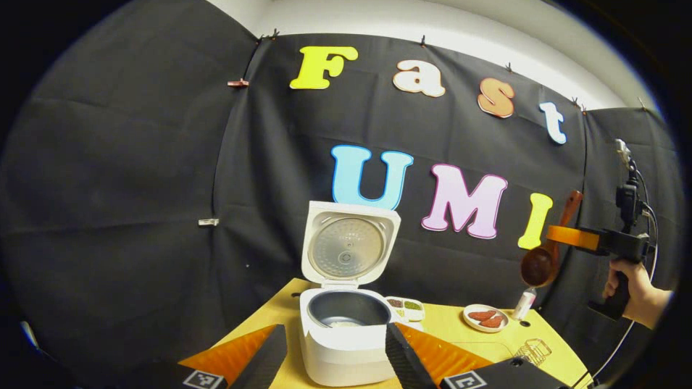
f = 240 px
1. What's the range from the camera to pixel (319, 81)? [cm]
It's roughly 97.5 centimeters from the lens.
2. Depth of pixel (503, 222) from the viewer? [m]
About 0.834 meters.
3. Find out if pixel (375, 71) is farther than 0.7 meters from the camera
Yes.
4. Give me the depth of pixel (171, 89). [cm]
Depth: 58.7 centimeters.
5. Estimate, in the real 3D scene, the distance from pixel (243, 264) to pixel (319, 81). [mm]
Straight line: 1039 millimeters.
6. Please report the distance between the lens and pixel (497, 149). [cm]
Around 84.5 centimeters.
